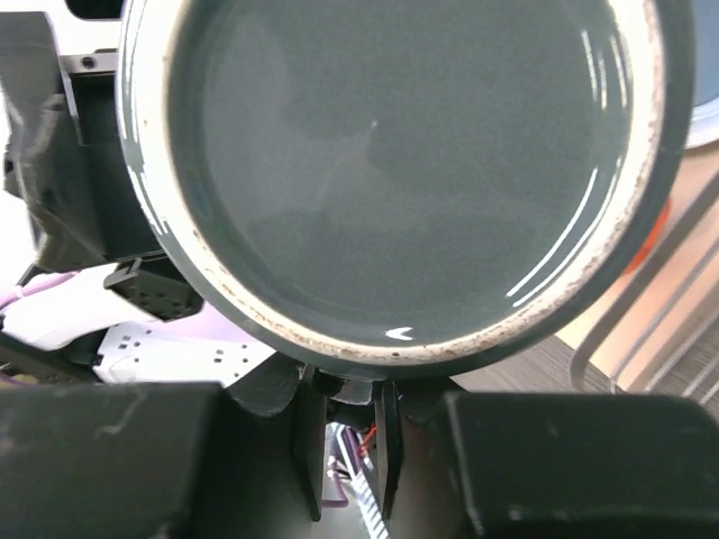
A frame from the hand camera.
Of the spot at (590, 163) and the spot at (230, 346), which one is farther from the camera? spot at (230, 346)
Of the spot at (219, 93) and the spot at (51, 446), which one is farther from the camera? spot at (219, 93)
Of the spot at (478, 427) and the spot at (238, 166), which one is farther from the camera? spot at (238, 166)
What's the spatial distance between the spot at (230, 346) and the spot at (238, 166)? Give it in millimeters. 439
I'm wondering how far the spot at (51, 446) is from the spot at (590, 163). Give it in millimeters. 80
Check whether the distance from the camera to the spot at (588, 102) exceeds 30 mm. Yes
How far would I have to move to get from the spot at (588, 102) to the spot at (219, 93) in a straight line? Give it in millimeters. 62
